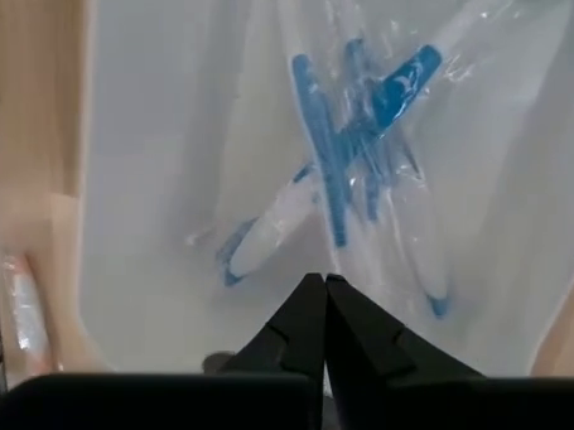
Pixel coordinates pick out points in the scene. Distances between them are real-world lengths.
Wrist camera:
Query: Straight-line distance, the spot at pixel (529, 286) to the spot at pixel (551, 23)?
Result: 0.096 m
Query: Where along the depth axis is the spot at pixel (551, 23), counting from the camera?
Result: 0.138 m
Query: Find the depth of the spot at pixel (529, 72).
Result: 0.143 m
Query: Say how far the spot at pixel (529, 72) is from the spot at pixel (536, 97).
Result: 0.009 m
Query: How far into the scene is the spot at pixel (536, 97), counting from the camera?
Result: 0.144 m
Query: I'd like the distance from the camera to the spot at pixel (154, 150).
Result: 0.202 m
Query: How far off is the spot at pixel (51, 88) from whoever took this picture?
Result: 0.213 m
